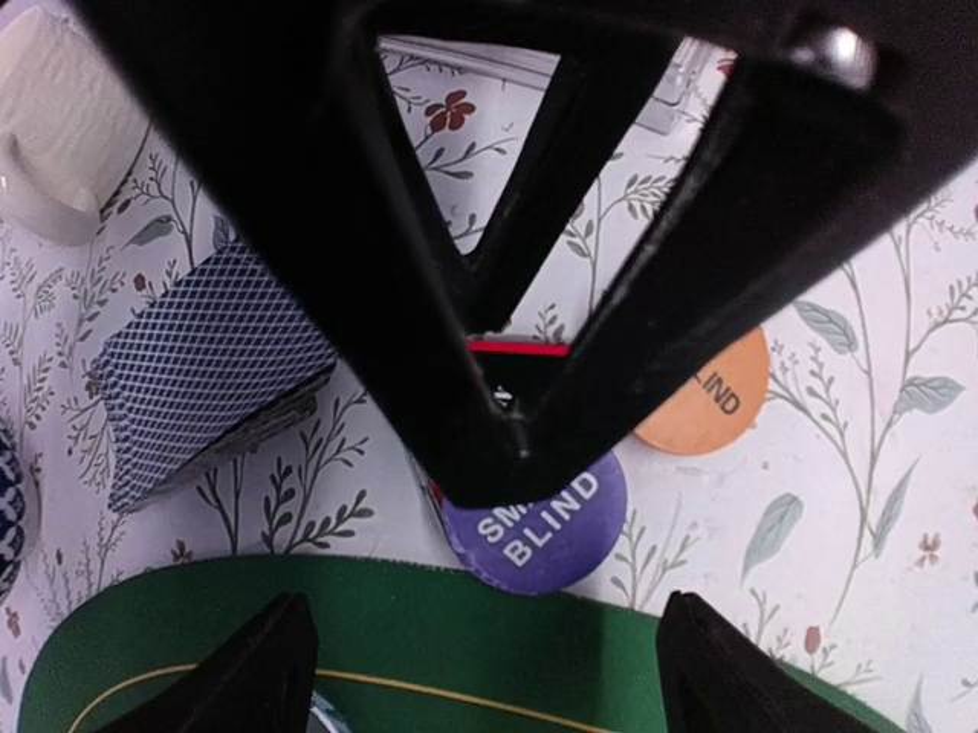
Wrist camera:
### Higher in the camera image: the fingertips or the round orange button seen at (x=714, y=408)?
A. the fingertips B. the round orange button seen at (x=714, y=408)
B

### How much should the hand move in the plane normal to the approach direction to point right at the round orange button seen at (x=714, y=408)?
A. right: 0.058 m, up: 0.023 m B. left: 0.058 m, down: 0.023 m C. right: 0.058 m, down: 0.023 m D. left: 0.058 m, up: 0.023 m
A

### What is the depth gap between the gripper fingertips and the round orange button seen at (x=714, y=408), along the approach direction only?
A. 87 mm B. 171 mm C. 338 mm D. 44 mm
D

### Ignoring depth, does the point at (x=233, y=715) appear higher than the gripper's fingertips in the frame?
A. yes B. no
B

